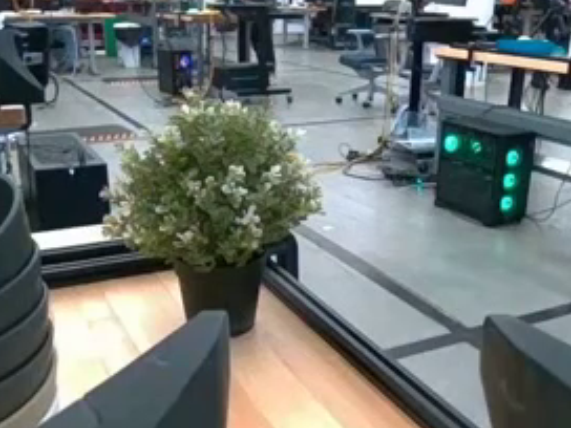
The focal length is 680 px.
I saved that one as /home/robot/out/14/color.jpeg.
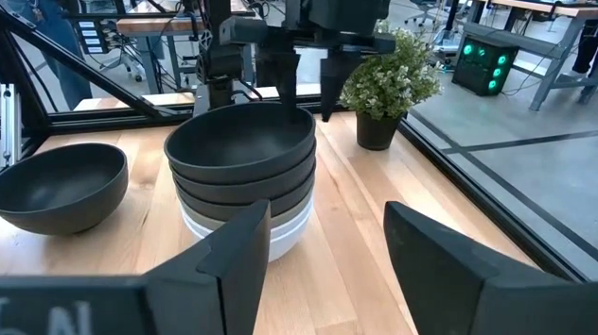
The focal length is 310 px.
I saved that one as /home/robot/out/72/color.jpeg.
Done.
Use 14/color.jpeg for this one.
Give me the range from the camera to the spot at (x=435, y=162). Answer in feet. roughly 15.6 ft
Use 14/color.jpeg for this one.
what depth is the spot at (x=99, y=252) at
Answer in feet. roughly 2.6 ft
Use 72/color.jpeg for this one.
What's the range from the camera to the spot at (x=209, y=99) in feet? roughly 2.1 ft
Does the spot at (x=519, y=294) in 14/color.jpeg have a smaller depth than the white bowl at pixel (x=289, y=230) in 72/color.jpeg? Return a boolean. false
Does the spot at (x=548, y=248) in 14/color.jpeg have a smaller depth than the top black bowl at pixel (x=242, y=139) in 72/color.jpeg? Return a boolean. false
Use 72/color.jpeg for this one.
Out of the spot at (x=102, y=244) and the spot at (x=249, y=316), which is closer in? the spot at (x=249, y=316)
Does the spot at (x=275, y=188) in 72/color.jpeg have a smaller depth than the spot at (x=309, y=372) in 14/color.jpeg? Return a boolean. true
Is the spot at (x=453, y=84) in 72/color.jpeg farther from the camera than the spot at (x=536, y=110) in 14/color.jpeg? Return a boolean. false
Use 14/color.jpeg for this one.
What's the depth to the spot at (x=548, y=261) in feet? roughly 10.9 ft
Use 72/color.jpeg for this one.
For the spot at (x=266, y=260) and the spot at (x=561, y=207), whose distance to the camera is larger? the spot at (x=561, y=207)
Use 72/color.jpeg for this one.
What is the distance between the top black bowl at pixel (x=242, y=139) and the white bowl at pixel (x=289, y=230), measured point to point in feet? roughly 0.5 ft
